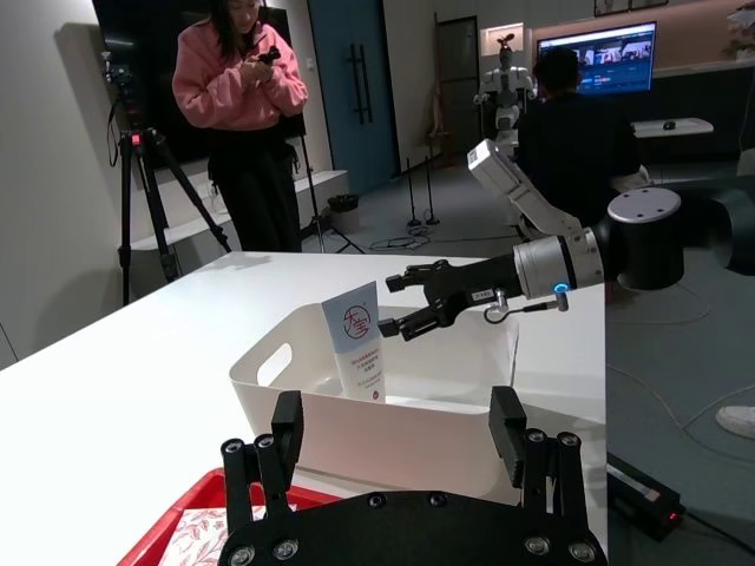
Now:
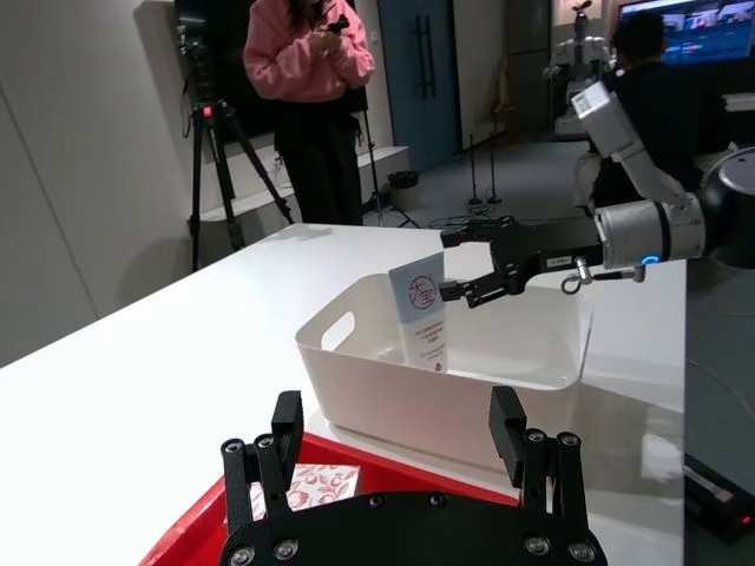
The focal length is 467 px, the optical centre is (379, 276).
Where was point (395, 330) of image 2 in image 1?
[332, 360]
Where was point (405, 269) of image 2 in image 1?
[338, 299]
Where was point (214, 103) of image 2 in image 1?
[142, 131]
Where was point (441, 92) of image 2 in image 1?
[378, 117]
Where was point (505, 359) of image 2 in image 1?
[441, 382]
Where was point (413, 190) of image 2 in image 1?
[353, 213]
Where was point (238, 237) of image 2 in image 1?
[172, 267]
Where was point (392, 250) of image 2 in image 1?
[329, 276]
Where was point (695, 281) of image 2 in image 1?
[619, 293]
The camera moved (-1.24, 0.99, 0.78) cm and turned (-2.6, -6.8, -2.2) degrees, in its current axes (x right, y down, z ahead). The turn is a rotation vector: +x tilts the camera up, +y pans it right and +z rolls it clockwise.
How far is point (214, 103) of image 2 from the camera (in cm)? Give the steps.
Match in image 1: (142, 131)
Lens distortion: small
Corrected for the turn = (142, 131) rotated by (2.6, 6.8, 2.2) degrees = (211, 108)
Parallax in y = 108 − 103 = 5 px, too small to triangulate
Estimated depth ≈ 121.3 cm
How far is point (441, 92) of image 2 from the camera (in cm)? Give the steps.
Match in image 1: (378, 117)
Lens distortion: small
Corrected for the turn = (378, 117) rotated by (2.6, 6.8, 2.2) degrees = (441, 93)
Parallax in y = 93 − 92 = 1 px, too small to triangulate
Estimated depth ≈ 449.4 cm
